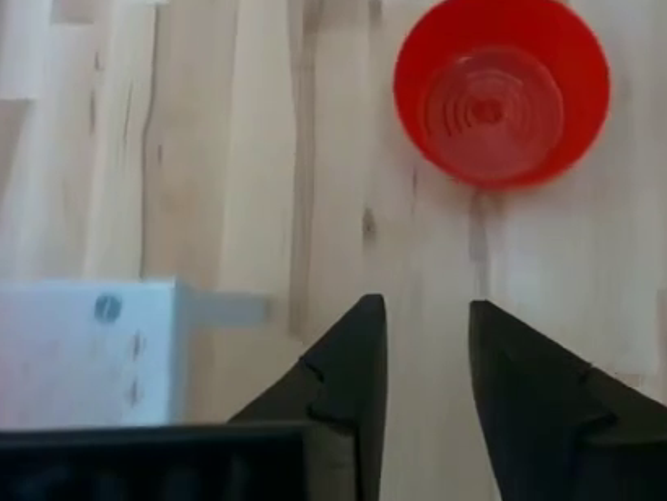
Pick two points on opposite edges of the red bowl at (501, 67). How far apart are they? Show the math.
Real span ≈ 12.0 cm
Edges: (394, 87), (609, 87)
Span in pixels = 609 - 394 = 215 px
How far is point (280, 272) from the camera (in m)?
0.324
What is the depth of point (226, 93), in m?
0.343
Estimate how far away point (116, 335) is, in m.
0.184
